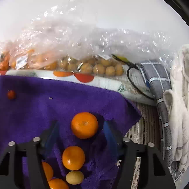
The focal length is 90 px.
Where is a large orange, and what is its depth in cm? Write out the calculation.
Pixel: (84, 125)
Edges: (81, 112), (87, 138)
Apparent size = √((87 - 81)² + (138 - 112)²) = 27 px
Real size ≈ 3.8 cm
Distance = focal length × real size / apparent size = 90 × 3.8 / 27 = 12.7 cm
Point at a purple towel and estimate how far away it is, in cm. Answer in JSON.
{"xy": [50, 110], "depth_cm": 15.3}
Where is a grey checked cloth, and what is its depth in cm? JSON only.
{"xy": [156, 75], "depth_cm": 12.6}
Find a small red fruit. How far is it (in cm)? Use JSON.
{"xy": [11, 94], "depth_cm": 15.9}
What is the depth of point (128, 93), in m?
0.144
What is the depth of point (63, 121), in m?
0.142
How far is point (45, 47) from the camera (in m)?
0.181
